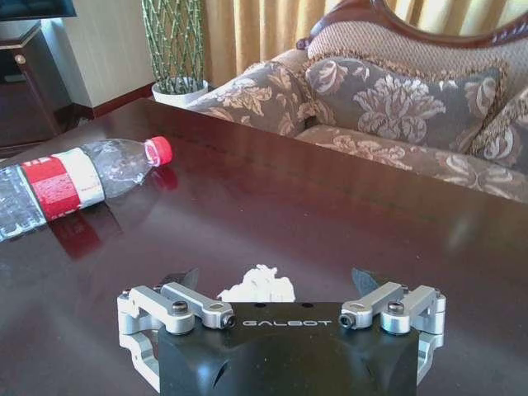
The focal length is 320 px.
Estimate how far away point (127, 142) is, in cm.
35.5
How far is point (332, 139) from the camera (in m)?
1.232
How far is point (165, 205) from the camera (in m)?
0.347
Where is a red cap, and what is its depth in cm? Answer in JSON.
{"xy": [158, 150], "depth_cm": 37.0}
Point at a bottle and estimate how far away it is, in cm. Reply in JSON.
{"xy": [44, 189], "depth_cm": 29.2}
